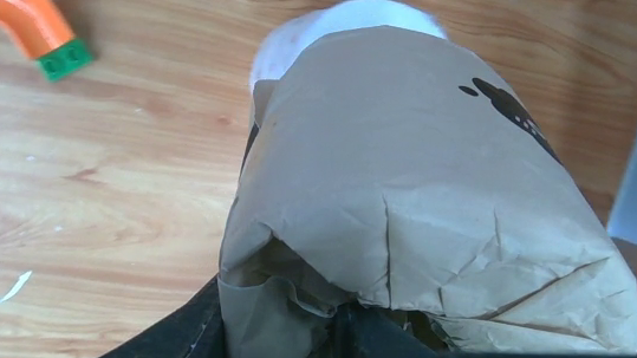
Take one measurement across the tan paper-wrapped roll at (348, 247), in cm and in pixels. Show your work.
True span ≈ 7.9 cm
Opposite edges: (221, 299), (558, 162)
Span in pixels = √((558 − 221)² + (299 − 162)²) = 364 px
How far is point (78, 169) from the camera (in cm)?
37.0
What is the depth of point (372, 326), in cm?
9.5
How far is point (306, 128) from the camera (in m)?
0.110
